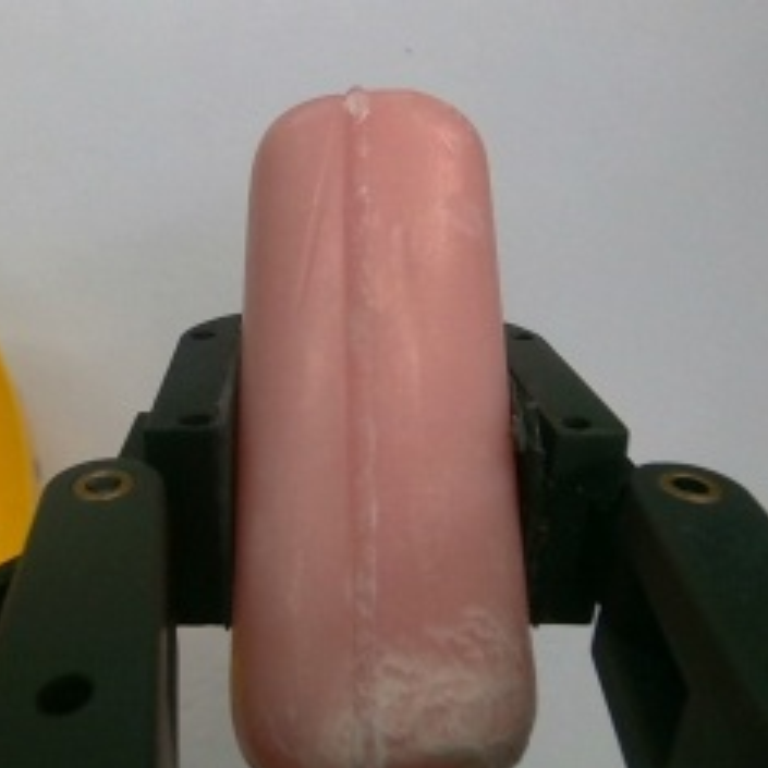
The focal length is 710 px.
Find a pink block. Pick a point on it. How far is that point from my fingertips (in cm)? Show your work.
Where the fingertips would meet: at (342, 361), depth ≈ 10.8 cm
Pink block: at (384, 687), depth ≈ 7.0 cm
Forward = object depth − fingertip depth = 7.0 − 10.8 = -3.8 cm
Right of the fingertips ≈ 0.3 cm
Down from the fingertips ≈ 3.4 cm
Straight-line distance = √(forward² + right² + down²) = √((-3.8)² + 0.3² + 3.4²) = 5.1 cm
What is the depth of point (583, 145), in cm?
31.1
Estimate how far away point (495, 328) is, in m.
0.089
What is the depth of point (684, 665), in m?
0.061
